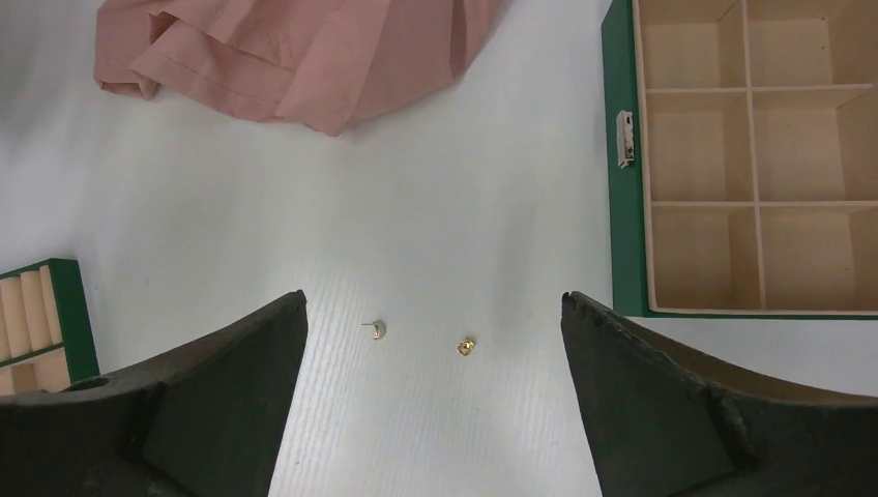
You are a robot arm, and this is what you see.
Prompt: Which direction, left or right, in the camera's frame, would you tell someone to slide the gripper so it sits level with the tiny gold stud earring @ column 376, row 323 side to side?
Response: left

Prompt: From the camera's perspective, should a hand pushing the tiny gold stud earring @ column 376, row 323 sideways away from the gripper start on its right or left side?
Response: right

